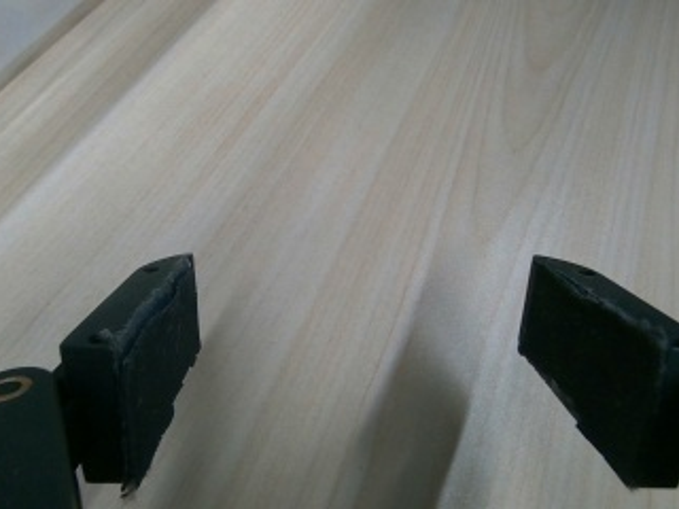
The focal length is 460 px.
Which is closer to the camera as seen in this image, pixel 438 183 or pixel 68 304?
pixel 68 304

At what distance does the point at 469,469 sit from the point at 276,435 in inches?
1.86

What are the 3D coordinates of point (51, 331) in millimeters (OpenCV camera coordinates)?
(-69, 19, 107)

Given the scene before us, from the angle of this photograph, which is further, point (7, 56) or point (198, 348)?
point (7, 56)

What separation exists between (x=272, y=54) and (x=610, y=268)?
130 mm

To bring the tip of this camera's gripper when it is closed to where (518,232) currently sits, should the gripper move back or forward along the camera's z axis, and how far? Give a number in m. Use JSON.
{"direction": "forward", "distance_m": 0.031}

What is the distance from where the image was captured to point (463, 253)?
0.451 feet

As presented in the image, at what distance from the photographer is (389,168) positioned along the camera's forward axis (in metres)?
0.146

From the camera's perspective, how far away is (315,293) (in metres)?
0.124

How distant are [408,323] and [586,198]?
0.262ft

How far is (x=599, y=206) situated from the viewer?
155 mm

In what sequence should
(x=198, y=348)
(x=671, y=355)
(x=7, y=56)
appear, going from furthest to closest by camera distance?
(x=7, y=56)
(x=198, y=348)
(x=671, y=355)

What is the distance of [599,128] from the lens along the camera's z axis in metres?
0.171

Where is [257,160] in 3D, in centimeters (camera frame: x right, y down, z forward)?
(-2.5, -2.8, 13.8)

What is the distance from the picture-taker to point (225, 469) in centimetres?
10.2

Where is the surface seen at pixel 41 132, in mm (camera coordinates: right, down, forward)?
(-86, -35, 129)

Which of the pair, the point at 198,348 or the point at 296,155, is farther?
the point at 296,155

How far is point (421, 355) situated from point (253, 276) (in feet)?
0.160

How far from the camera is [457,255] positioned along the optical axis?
5.39 inches

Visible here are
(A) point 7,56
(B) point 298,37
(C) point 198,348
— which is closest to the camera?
(C) point 198,348

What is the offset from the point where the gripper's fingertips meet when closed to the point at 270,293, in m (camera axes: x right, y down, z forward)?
(-0.023, 0.003, 0.008)

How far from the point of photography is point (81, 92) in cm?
13.7

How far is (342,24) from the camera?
6.70 inches

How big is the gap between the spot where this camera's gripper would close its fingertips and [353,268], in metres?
0.016

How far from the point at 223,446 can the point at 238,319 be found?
1.19 inches

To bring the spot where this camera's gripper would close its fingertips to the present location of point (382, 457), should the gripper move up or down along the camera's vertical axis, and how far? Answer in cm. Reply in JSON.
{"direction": "down", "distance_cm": 4.0}

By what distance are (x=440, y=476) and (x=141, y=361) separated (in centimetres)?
7.8
